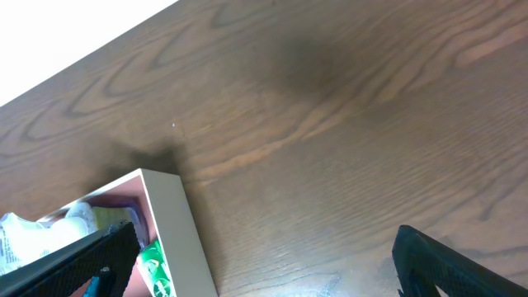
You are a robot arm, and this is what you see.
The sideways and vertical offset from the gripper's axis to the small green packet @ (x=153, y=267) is 15.1 centimetres left and 23.3 centimetres down.
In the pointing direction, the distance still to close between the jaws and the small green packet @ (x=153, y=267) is 19.2 centimetres.
